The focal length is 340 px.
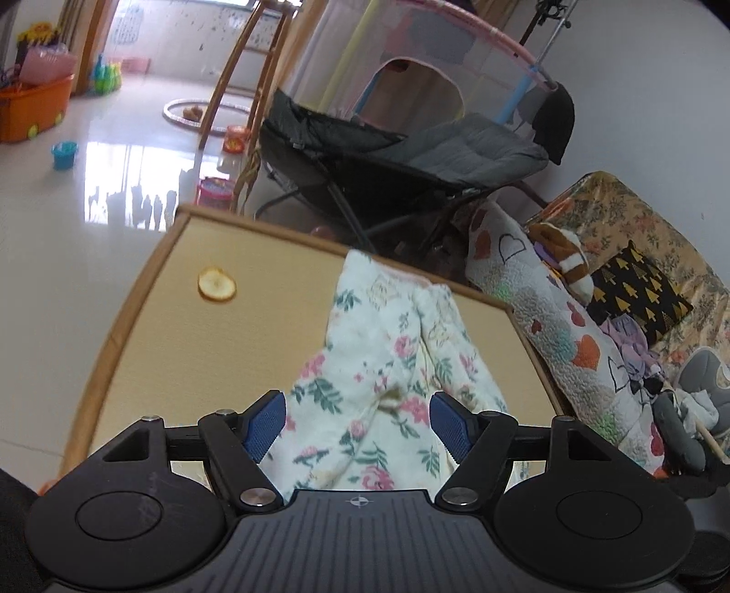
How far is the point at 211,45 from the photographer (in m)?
2.55

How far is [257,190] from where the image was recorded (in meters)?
1.41

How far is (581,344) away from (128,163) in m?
1.90

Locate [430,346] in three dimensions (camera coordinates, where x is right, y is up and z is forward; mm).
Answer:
(68, -30, 334)

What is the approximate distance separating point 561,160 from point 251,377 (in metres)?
1.90

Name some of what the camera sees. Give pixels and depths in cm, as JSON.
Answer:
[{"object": "patterned quilt", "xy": [548, 319], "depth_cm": 92.8}, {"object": "tan table", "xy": [256, 283], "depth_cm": 31.2}, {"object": "round yellow slice", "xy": [217, 284], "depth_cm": 28.3}]

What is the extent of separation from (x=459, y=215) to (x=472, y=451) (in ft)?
4.55

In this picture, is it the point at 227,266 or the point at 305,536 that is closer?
the point at 305,536

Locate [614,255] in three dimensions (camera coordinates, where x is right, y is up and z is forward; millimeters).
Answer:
(1065, 259, 1137)

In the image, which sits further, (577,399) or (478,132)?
(478,132)

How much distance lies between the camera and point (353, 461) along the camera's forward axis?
0.720 ft

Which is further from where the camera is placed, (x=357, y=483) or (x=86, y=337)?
(x=86, y=337)

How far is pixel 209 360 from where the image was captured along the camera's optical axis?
233 mm

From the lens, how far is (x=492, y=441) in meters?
0.08

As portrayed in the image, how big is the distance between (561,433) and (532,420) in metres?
0.32

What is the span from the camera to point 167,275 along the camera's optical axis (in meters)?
0.27

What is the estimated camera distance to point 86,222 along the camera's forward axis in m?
0.85

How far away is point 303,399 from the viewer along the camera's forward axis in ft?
0.75
